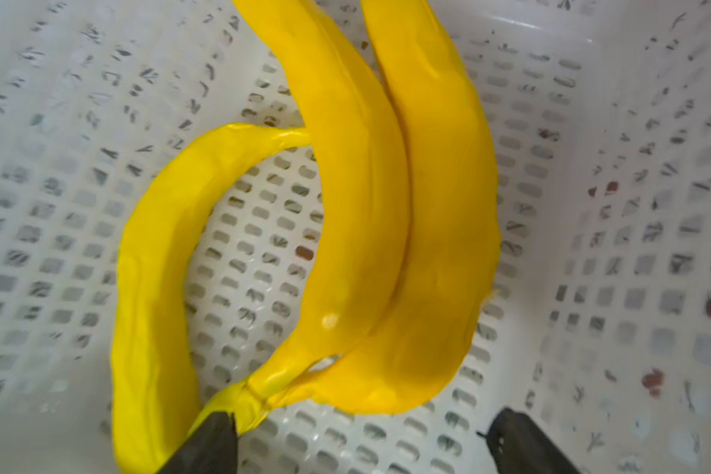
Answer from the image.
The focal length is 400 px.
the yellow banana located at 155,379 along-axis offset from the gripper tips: 6.2 centimeters
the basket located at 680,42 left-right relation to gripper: right
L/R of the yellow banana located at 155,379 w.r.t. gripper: left
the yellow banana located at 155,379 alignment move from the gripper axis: left by 9.4 centimeters, then down by 5.2 centimeters
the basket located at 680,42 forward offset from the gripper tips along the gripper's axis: 9.5 centimeters
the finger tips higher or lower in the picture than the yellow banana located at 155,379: lower
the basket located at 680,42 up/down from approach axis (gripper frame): up by 7.4 centimeters
